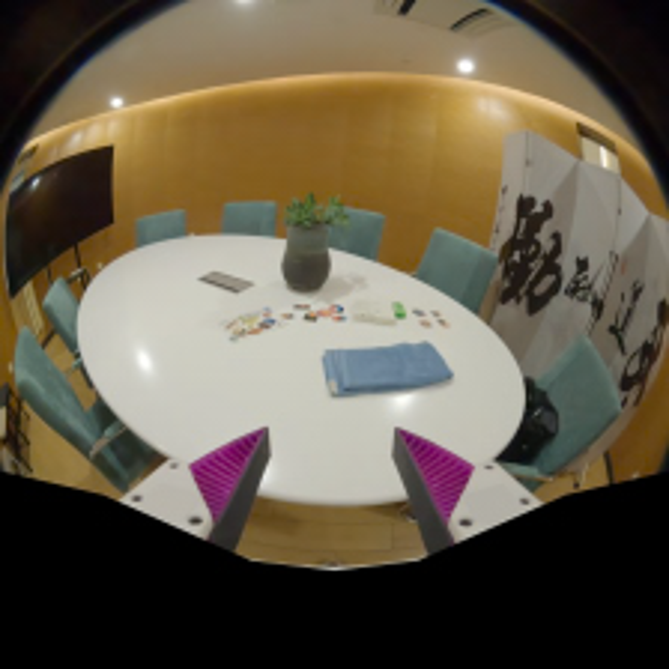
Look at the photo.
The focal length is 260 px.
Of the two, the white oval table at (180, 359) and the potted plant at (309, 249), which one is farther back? The more distant is the potted plant.
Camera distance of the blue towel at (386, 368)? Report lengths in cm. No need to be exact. I'd say 71 centimetres.
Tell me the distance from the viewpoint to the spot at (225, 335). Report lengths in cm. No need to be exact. It's 79 centimetres away.
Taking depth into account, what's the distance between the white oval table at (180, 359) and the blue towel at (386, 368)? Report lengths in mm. approx 601 millimetres
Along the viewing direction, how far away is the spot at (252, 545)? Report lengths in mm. About 798 millimetres.
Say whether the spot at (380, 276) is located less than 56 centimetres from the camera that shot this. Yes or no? No.
